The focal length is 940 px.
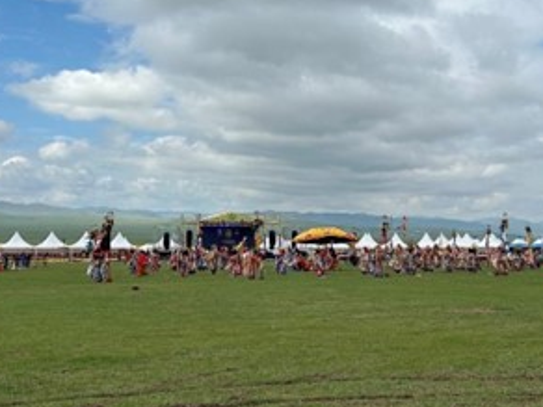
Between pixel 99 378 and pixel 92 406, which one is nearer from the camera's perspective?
pixel 92 406

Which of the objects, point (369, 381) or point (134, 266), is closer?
point (369, 381)

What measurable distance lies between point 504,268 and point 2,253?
134ft

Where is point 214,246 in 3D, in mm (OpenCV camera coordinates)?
(-4103, 3147, 68619)

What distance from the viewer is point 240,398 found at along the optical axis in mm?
11911

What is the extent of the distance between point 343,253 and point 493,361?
183 feet

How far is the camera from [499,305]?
26376 mm

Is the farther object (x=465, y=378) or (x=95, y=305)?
(x=95, y=305)

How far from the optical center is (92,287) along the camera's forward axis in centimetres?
3927

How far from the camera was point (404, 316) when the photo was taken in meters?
23.2

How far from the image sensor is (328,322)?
21931 millimetres

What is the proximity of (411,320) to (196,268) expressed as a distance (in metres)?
35.8

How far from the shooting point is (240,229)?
231ft

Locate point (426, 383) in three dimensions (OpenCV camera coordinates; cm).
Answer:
(212, 247, 1271)

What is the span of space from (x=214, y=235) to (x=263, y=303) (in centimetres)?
4307

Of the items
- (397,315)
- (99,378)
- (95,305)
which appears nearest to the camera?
(99,378)

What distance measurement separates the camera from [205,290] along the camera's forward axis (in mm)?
35562

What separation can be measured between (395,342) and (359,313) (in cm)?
701

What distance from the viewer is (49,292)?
1379 inches

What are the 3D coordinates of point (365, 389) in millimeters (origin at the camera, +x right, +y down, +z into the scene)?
(1250, 2474, 12380)

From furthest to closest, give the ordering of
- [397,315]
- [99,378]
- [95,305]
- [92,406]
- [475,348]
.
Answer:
[95,305]
[397,315]
[475,348]
[99,378]
[92,406]

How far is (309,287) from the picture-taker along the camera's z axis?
124ft

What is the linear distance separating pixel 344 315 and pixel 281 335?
5145 millimetres
